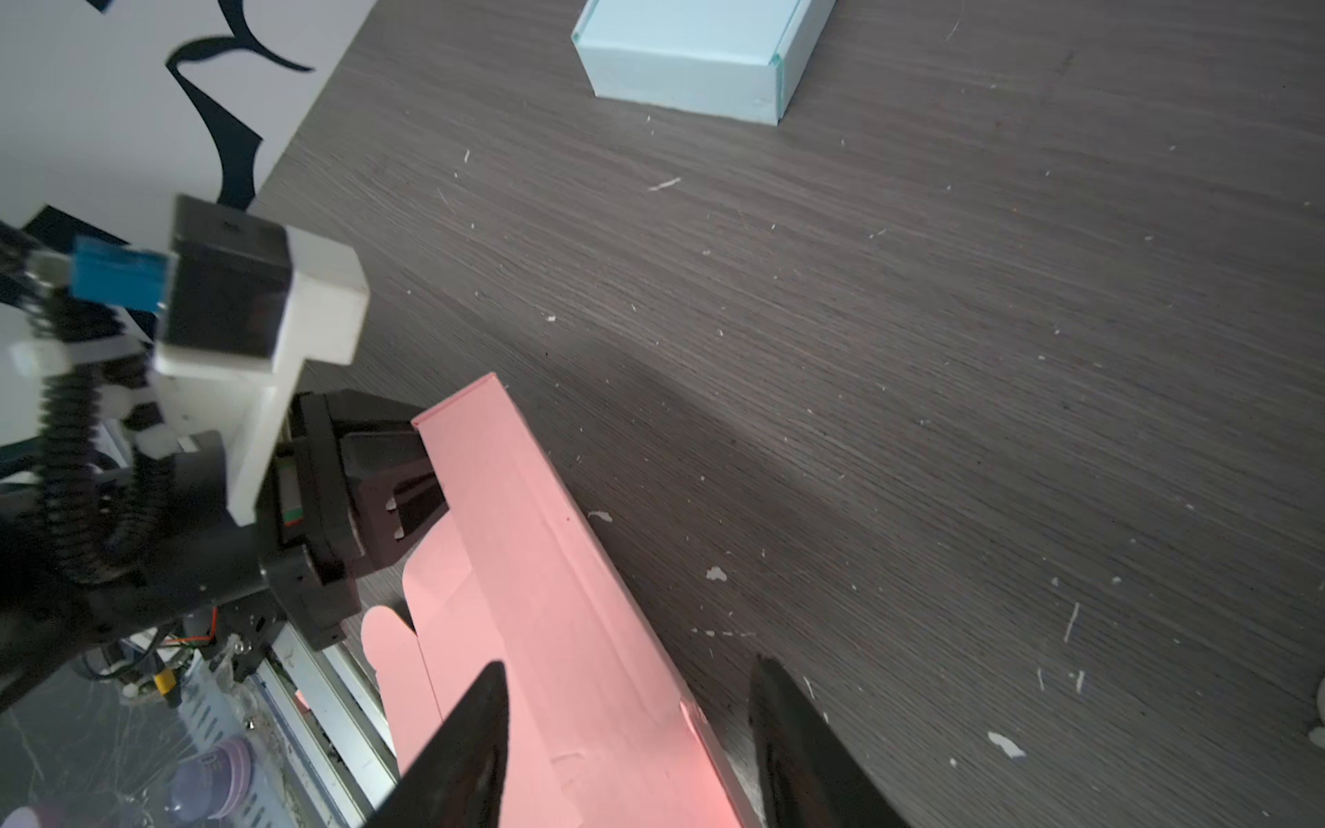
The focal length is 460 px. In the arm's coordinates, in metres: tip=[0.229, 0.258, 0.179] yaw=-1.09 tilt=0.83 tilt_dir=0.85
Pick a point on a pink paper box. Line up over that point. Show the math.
Pink paper box: at (517, 593)
Where the gripper would land: (743, 611)
Gap right in the image ≈ -0.054 m
Gap up in the image ≈ 0.013 m
Image right, in the arm's axes = (cos(yaw), sin(yaw)) = (cos(-1.09), sin(-1.09)) = (0.462, -0.887)
Image up, in the arm's axes = (-sin(yaw), cos(yaw)) = (0.887, 0.462)
Move = gap right · image right + gap up · image up = -0.054 · (0.462, -0.887) + 0.013 · (0.887, 0.462) = (-0.013, 0.054) m
New position = tip + move = (0.229, 0.258) + (-0.013, 0.054) = (0.216, 0.312) m
Length of the move = √((-0.013)² + 0.054²) = 0.056 m
Lined up already (within 0.02 m)? 0.056 ≥ 0.02, so no
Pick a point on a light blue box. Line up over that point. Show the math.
Light blue box: at (696, 56)
Where the gripper would land: (743, 611)
Gap right in the image ≈ 0.001 m
Gap up in the image ≈ 0.302 m
Image right, in the arm's axes = (cos(yaw), sin(yaw)) = (cos(-1.09), sin(-1.09)) = (0.462, -0.887)
Image up, in the arm's axes = (-sin(yaw), cos(yaw)) = (0.887, 0.462)
Move = gap right · image right + gap up · image up = 0.001 · (0.462, -0.887) + 0.302 · (0.887, 0.462) = (0.268, 0.139) m
New position = tip + move = (0.229, 0.258) + (0.268, 0.139) = (0.497, 0.397) m
Length of the move = √(0.268² + 0.139²) = 0.302 m
Lined up already (within 0.02 m)? 0.302 ≥ 0.02, so no
